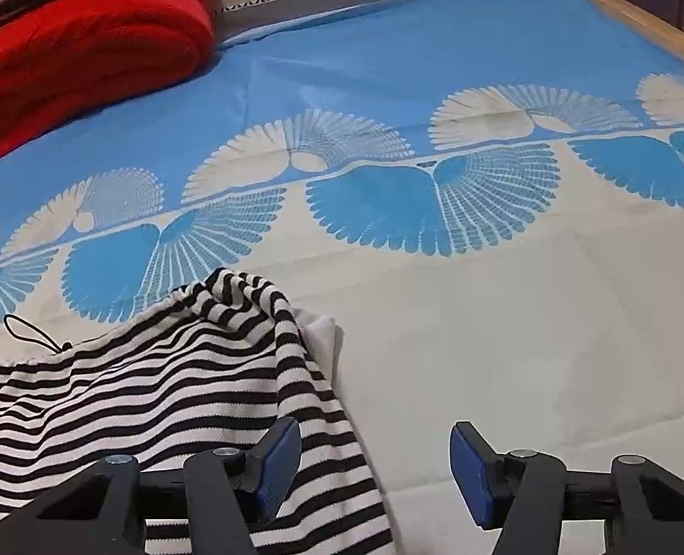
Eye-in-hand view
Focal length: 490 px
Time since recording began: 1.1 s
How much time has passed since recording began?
1.1 s have passed since recording began.
What distance separates the garment @ (74, 400) from the camera?
312mm
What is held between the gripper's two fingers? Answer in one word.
Nothing
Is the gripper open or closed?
The gripper is open.
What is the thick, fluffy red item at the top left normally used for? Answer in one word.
Warmth
